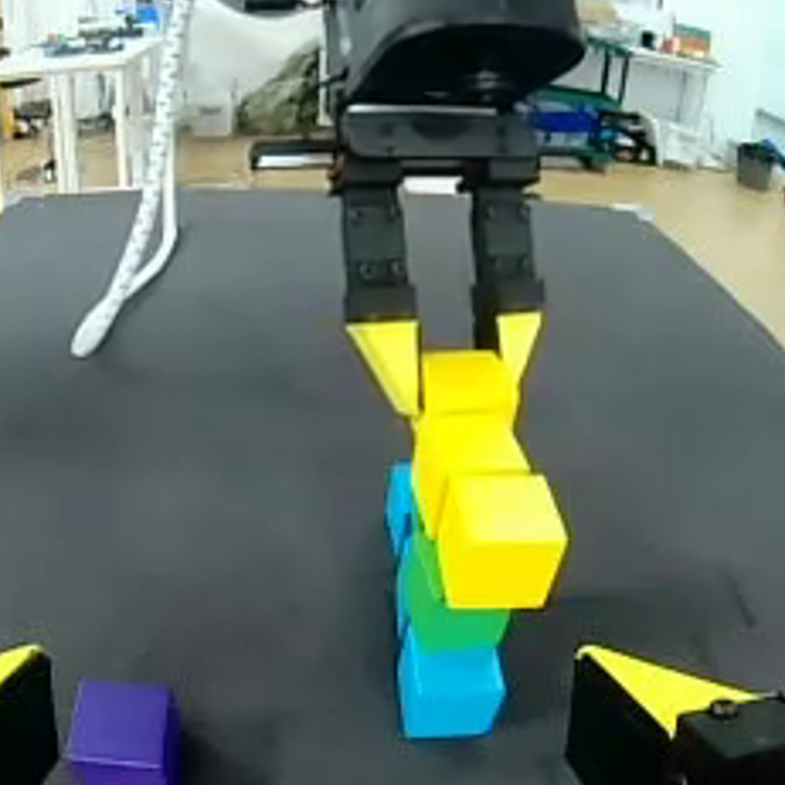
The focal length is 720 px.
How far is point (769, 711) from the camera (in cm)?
6.5
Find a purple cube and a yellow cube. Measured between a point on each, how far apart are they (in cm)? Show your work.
Purple cube: at (124, 745), depth ≈ 19.1 cm
Yellow cube: at (501, 542), depth ≈ 19.2 cm
Offset in the image plane ≈ 12.6 cm
Depth offset = 19.2 − 19.1 = 0.1 cm
Straight-line distance = √(offset in the image plane² + depth offset²) = √(12.6² + 0.1²) = 12.6 cm
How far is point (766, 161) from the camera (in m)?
3.85
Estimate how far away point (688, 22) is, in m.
3.84
